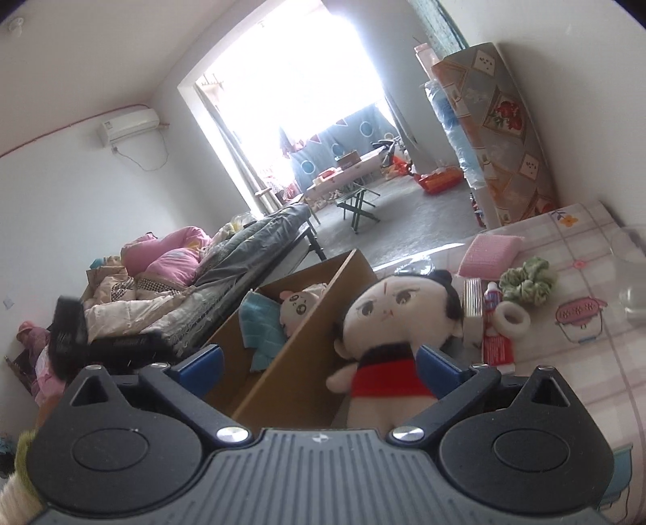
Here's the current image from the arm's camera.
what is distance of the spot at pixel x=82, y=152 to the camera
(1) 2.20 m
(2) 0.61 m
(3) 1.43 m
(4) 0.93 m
1
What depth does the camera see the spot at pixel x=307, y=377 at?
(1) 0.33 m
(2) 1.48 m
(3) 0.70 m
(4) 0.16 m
1
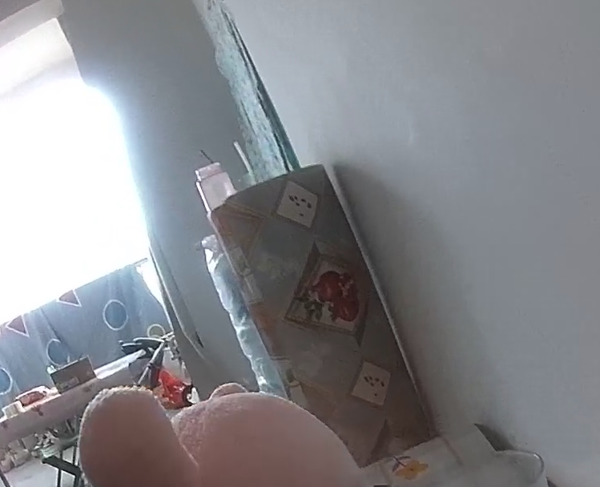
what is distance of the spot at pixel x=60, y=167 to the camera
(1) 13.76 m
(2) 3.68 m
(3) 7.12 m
2
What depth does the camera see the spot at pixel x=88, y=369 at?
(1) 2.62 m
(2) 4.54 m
1
